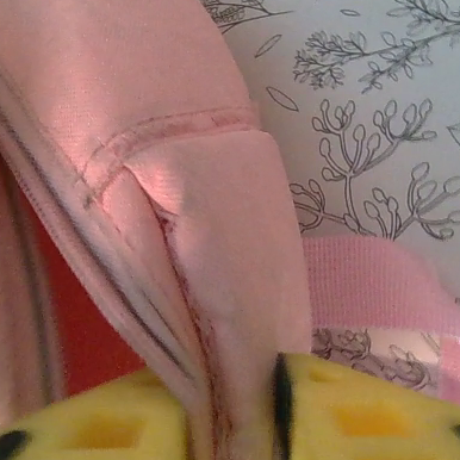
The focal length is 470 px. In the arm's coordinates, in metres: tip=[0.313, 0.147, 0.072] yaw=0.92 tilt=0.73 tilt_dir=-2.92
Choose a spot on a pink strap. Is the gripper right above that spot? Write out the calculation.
Pink strap: pixel (385, 294)
Spot straight below the gripper: (239, 376)
Error right in the image ≈ 0.012 m
Error up in the image ≈ 0.007 m
Image right, in the arm's axes = (cos(yaw), sin(yaw)) = (cos(0.92), sin(0.92)) = (0.606, 0.796)
Image up, in the arm's axes = (-sin(yaw), cos(yaw)) = (-0.796, 0.606)
Move = error right × image right + error up × image up = 0.012 × (0.606, 0.796) + 0.007 × (-0.796, 0.606) = (0.002, 0.014) m
New position = tip + move = (0.313, 0.147) + (0.002, 0.014) = (0.315, 0.161) m
Length of the move = √(0.002² + 0.014²) = 0.014 m
Lined up (within 0.02 m)? 0.014 < 0.02, so yes
